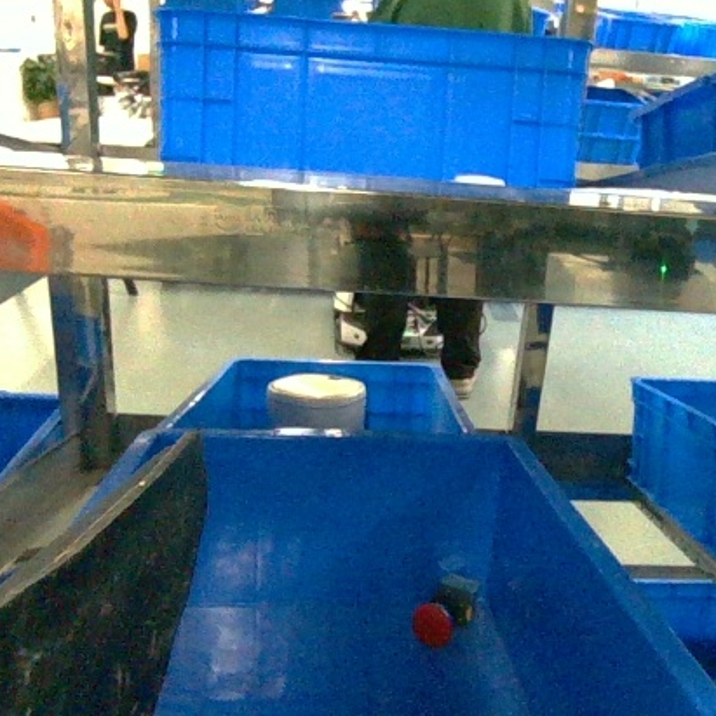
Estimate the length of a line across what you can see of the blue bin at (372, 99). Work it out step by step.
Real span ≈ 40.1 cm
Edge pixels: (163, 84), (578, 114)
Span in pixels = √((578 − 163)² + (114 − 84)²) = 416 px
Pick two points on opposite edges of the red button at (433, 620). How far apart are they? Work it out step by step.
Real span ≈ 3.6 cm
Edge pixels: (433, 603), (433, 647)
Span in pixels = 647 − 603 = 44 px
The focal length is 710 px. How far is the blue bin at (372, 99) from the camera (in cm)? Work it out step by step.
Distance from the camera = focal length × real span / span in pixels = 710 × 40.1 / 416 = 68.4 cm
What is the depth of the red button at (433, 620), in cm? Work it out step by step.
Distance from the camera = focal length × real span / span in pixels = 710 × 3.6 / 44 = 58.1 cm
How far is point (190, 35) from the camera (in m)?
0.655
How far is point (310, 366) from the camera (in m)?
1.100
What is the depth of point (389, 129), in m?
0.694
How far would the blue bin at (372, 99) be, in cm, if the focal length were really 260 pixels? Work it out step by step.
Distance from the camera = focal length × real span / span in pixels = 260 × 40.1 / 416 = 25.1 cm
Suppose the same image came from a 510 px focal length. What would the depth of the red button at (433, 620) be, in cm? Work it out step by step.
Distance from the camera = focal length × real span / span in pixels = 510 × 3.6 / 44 = 41.7 cm
